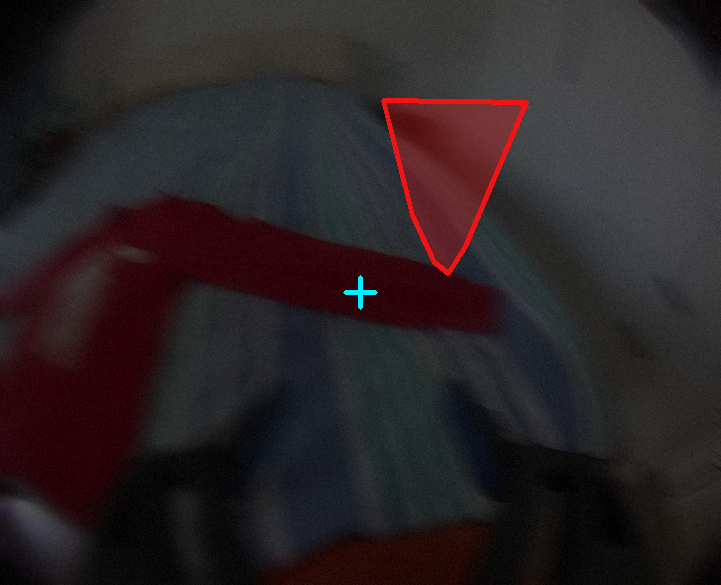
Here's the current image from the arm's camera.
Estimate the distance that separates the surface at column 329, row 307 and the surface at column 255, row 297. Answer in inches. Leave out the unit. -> 3.0
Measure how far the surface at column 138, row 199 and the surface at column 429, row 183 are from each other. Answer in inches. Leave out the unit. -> 22.6
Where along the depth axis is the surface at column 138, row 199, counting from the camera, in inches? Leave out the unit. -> 15.6
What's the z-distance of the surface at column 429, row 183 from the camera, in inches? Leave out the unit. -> 17.3
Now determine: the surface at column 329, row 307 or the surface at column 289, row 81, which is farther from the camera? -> surface at column 289, row 81
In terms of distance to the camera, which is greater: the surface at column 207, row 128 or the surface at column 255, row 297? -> surface at column 207, row 128
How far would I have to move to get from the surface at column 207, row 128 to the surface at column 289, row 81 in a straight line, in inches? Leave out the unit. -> 23.5
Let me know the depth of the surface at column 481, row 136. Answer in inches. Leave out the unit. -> 48.5
